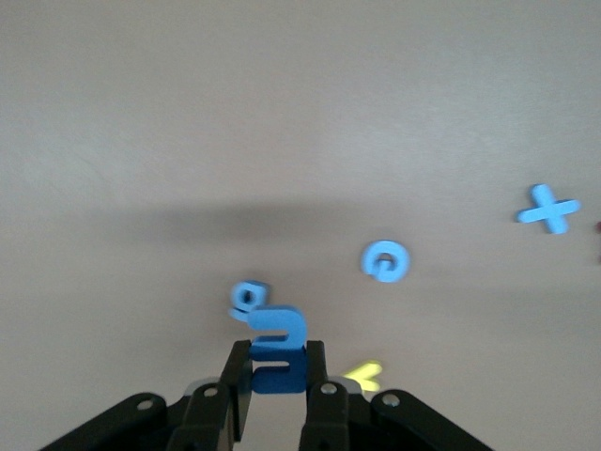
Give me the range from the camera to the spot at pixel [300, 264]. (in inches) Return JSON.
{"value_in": 11.1}

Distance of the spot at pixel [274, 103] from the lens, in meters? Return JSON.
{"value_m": 0.268}

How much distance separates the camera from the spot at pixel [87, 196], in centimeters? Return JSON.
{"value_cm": 29.7}

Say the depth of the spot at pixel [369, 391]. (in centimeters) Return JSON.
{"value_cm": 28.5}

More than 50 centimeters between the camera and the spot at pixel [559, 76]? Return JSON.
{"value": false}

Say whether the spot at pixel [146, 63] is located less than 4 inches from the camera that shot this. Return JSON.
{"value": false}

